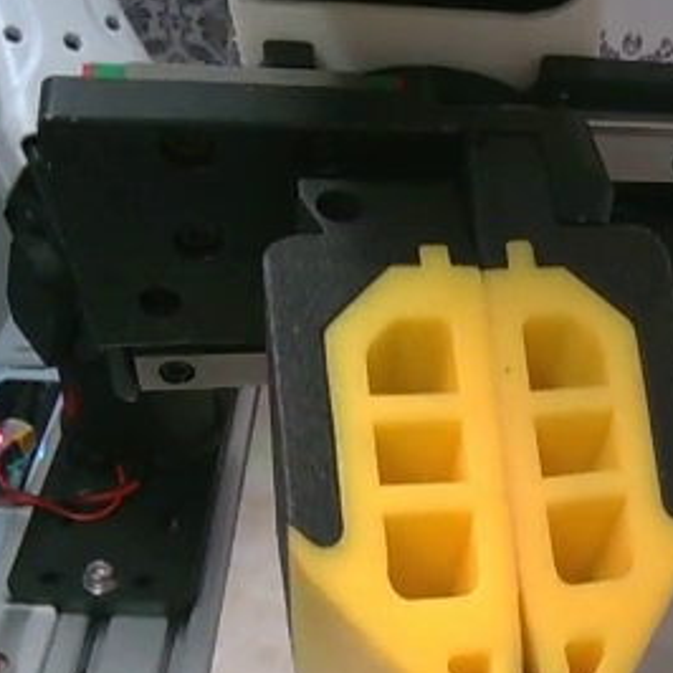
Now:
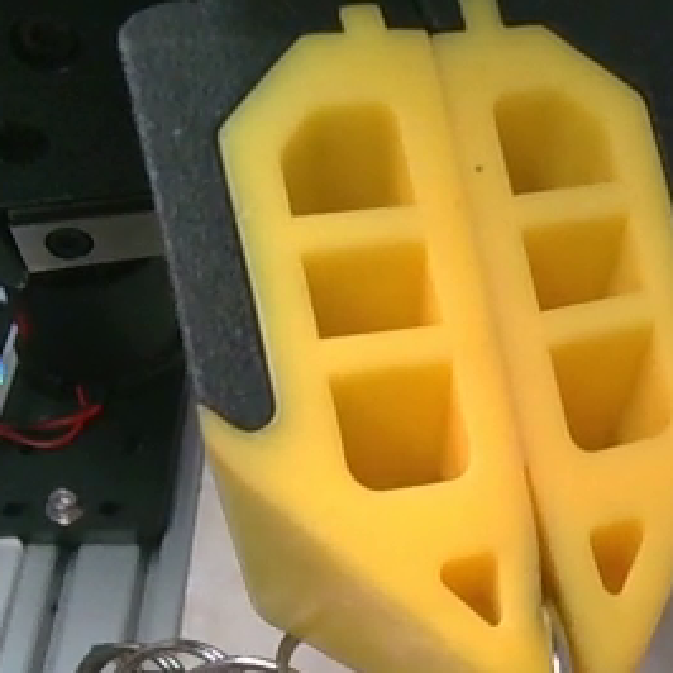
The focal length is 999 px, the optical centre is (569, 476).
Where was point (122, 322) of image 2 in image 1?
[168, 405]
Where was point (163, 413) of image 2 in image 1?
[197, 494]
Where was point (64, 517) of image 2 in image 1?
[98, 587]
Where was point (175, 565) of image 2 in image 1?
[202, 639]
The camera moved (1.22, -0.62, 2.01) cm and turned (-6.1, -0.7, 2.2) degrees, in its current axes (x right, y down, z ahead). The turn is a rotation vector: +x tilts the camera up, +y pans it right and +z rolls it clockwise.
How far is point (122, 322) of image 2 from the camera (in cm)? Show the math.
Same point in image 1: (168, 405)
Lens distortion: small
With the camera's turn undone = (168, 405) rotated by (6.1, 0.7, -2.2) degrees = (173, 313)
Shift in x = 173 - 122 = 51 px
Pixels from centre = 173 - 569 = -396 px
Depth = (focal length · move right - pixels from centre · move ahead) / shift = (999 · 1.22 - (-396) · 2.01) / 51 = (1218.78 - (-795.96)) / 51 = 2014.74 / 51 = 39.5 cm
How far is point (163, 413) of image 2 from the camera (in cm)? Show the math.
Same point in image 1: (197, 494)
Lens distortion: small
With the camera's turn undone = (197, 494) rotated by (6.1, 0.7, -2.2) degrees = (209, 402)
Shift in x = 209 - 163 = 46 px
Pixels from centre = 209 - 569 = -360 px
Depth = (focal length · move right - pixels from centre · move ahead) / shift = (999 · 1.22 - (-360) · 2.01) / 46 = (1218.78 - (-723.6)) / 46 = 1942.38 / 46 = 42.2 cm
